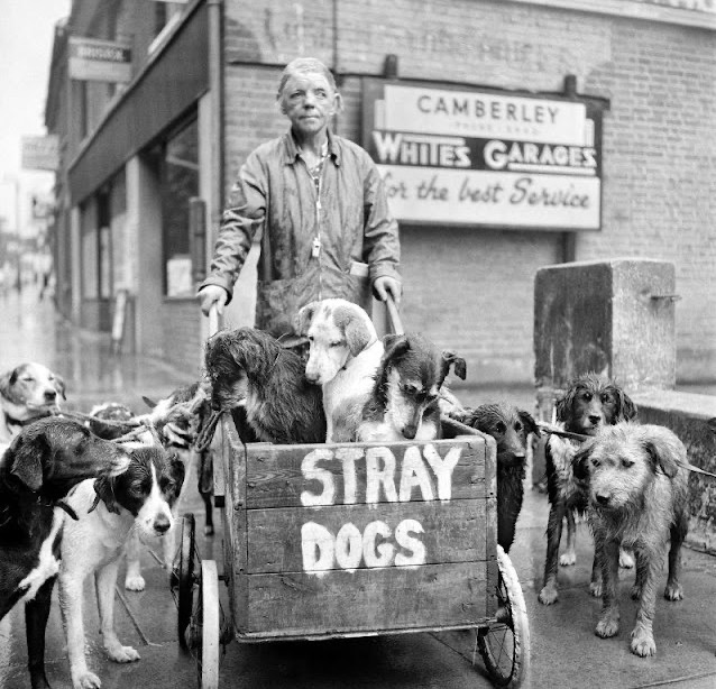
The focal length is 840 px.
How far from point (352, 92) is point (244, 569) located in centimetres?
784

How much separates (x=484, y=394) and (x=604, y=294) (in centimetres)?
440

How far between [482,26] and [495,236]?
261cm

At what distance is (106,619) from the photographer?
372cm

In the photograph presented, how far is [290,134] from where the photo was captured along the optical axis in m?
4.78

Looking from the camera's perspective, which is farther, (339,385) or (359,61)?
(359,61)

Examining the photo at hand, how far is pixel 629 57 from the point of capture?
1122cm

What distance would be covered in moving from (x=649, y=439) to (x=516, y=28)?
823 centimetres

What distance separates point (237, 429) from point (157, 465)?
0.51m

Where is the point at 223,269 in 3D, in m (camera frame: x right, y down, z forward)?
(-0.71, -0.40, 4.45)

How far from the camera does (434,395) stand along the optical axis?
3303mm

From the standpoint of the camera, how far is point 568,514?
4707 millimetres

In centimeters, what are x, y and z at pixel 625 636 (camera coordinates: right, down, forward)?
(126, 138, 396)

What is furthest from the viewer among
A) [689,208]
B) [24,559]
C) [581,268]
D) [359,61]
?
[689,208]

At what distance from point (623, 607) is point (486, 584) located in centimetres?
150

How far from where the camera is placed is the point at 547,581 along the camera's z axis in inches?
173

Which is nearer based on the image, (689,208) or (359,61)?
(359,61)

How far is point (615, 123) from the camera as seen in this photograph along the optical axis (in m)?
11.2

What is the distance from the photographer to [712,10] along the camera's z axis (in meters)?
11.6

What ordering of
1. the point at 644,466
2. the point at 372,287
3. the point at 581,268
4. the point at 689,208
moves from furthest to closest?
the point at 689,208 → the point at 581,268 → the point at 372,287 → the point at 644,466

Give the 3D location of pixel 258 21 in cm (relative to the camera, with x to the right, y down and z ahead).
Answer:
(-112, -363, 945)

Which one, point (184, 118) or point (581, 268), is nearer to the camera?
point (581, 268)

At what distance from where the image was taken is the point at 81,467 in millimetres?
3049
